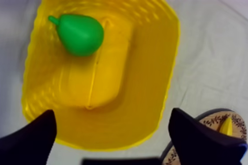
Q1. How much is the width of the pear at (80, 34)?
[A] 11.1 cm
[B] 6.9 cm
[C] 4.3 cm
[D] 17.8 cm
A1. B

Q2. Judging from the image, how far is the yellow basket at (164, 79) from the pear at (80, 34)?
[A] 13.5 cm
[B] 8.9 cm
A2. A

